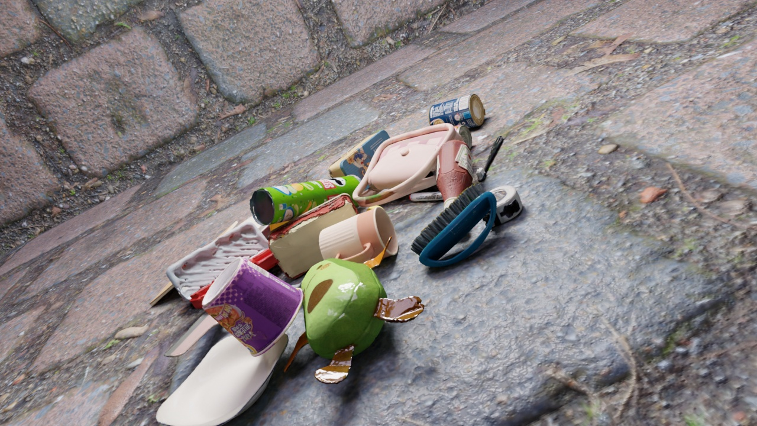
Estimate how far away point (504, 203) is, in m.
0.815
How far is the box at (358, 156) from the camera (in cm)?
122.6
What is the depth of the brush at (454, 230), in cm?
78.0
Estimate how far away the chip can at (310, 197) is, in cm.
105.1
